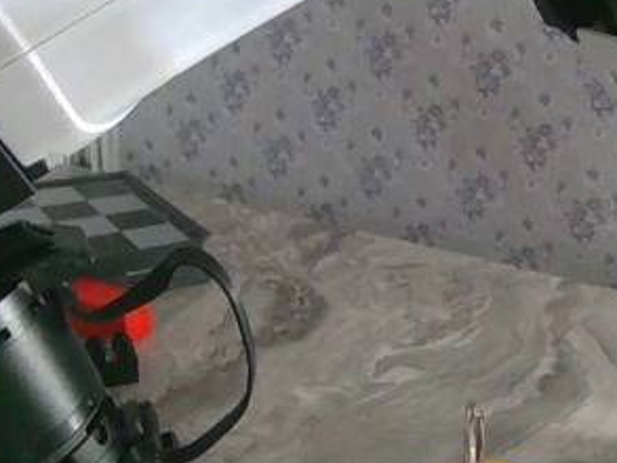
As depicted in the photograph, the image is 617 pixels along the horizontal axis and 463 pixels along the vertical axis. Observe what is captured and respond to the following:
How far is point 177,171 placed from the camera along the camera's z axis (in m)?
1.020

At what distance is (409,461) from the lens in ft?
1.602

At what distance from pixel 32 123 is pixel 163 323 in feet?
1.439

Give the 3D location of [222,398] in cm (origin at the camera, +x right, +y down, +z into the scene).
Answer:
(-5.3, 10.6, 54.7)

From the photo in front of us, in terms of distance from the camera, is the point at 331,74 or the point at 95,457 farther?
the point at 331,74

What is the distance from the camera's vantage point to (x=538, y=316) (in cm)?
66.3

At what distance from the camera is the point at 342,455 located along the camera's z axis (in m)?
0.493

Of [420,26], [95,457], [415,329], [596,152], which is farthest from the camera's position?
[420,26]

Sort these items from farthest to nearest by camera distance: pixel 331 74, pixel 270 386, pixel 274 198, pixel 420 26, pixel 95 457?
pixel 274 198
pixel 331 74
pixel 420 26
pixel 270 386
pixel 95 457

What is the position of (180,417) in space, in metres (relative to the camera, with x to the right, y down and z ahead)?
(-0.076, 0.113, 0.527)

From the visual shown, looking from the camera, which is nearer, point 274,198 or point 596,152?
point 596,152

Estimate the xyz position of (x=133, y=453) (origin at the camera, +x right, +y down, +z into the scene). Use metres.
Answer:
(-0.053, 0.068, 0.269)

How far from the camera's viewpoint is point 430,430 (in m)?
0.518

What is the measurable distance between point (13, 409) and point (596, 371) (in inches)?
17.83

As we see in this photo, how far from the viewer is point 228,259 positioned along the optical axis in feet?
2.461

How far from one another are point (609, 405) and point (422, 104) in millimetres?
399

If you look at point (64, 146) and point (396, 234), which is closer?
point (64, 146)

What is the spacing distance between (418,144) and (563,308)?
259mm

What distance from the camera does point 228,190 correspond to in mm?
992

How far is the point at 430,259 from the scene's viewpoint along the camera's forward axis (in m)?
0.764

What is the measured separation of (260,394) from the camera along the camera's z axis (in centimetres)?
55.3

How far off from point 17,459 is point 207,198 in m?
0.655

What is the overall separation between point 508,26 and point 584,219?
205 mm
